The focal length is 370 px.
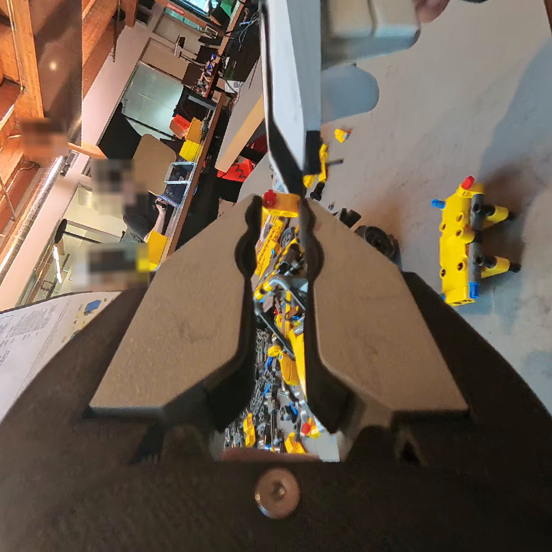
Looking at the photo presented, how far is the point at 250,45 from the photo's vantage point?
98.1 cm

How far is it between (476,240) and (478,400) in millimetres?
169

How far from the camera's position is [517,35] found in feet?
0.811

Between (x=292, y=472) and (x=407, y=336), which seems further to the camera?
(x=407, y=336)

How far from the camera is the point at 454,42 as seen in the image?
31.3cm

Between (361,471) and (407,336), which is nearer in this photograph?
(361,471)

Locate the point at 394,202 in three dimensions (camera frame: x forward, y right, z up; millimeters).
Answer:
(328, 109, 69)

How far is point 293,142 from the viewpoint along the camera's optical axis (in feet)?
0.427

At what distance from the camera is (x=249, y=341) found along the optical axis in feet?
0.261

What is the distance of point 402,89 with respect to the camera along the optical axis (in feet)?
1.217

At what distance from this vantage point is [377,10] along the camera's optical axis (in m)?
0.127

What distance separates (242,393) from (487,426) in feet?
0.146

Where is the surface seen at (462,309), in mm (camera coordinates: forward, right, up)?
(233, 117, -19)

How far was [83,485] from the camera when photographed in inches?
2.28

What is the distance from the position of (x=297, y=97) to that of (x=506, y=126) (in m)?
0.192

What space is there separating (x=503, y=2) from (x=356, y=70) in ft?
0.663

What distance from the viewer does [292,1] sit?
0.379 ft

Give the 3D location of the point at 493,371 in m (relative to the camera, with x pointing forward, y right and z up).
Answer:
(0.072, 0.042, -0.017)

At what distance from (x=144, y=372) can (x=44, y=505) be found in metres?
0.023

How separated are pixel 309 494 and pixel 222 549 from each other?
0.041ft
